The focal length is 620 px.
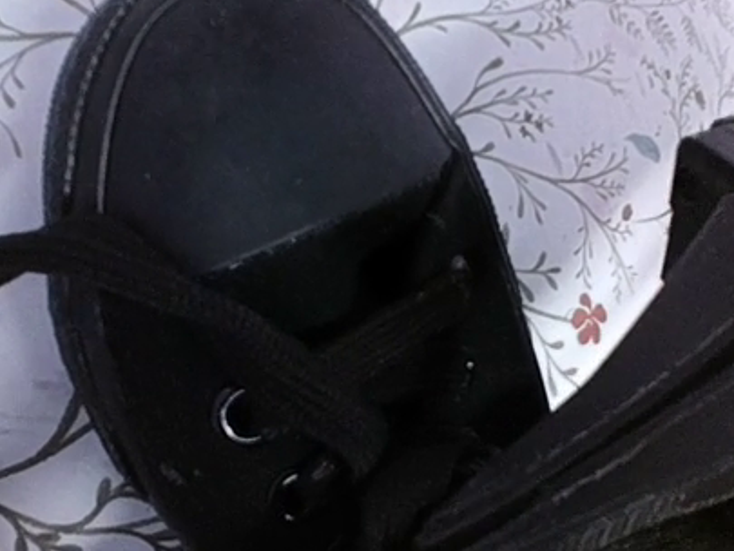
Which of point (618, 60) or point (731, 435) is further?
point (618, 60)

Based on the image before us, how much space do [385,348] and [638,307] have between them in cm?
15.5

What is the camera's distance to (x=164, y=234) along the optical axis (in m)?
0.077

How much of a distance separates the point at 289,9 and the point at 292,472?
0.222ft

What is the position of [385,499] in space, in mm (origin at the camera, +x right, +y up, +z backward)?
(3, -33, -87)

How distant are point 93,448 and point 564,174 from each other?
6.27 inches

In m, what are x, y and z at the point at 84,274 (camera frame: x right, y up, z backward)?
(-0.036, 0.000, -0.073)

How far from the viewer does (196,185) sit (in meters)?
0.079

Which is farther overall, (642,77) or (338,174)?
(642,77)

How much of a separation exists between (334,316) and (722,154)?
7.8cm

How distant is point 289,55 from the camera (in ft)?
0.281

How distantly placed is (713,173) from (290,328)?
0.083 meters

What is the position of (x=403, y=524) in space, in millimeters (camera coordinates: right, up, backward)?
(5, -36, -86)

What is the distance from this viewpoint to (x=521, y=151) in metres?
0.182

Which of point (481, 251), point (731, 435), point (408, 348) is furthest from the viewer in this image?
point (481, 251)

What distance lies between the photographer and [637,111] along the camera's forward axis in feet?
0.742

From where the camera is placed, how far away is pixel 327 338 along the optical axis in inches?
3.47

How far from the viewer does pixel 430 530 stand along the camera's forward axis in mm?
83

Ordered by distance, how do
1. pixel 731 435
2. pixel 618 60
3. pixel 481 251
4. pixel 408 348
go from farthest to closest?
pixel 618 60 → pixel 481 251 → pixel 408 348 → pixel 731 435

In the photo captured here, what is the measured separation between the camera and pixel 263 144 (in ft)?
0.271

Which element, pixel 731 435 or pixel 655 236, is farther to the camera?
pixel 655 236

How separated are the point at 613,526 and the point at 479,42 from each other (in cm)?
14.7

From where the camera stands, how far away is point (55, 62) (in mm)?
109
